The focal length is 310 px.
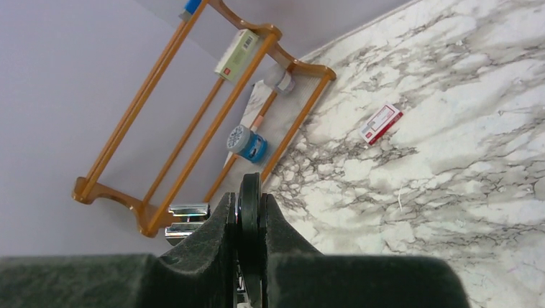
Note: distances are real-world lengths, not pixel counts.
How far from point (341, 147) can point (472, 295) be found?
29.7 centimetres

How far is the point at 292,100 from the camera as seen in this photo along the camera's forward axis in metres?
0.755

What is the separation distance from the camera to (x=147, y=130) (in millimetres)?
787

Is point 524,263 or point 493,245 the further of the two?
point 493,245

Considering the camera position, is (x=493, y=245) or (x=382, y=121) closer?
(x=493, y=245)

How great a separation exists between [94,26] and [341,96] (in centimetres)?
60.8

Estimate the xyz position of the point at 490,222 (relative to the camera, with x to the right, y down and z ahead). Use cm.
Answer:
(23.2, 7.3, 33.3)

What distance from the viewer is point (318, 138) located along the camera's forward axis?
24.19 inches

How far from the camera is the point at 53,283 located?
3.1 centimetres

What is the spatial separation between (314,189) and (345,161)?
0.245 feet

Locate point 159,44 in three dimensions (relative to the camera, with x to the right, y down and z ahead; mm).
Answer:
(-304, -297, 838)

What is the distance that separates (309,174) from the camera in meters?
0.586

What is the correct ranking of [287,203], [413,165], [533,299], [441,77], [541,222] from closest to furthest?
[533,299], [541,222], [413,165], [441,77], [287,203]

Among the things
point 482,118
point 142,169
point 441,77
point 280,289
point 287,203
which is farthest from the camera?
point 142,169

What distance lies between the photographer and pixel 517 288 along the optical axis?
0.955 feet

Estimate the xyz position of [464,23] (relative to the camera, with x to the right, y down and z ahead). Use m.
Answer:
(0.295, -0.201, 0.486)

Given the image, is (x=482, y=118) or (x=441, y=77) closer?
(x=482, y=118)

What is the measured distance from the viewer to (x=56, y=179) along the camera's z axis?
0.651m

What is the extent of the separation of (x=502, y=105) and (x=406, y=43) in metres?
0.228

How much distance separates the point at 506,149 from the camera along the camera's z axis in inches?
14.01

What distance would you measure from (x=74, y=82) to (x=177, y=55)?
0.278m

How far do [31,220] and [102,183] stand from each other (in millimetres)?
151

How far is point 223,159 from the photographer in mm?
881
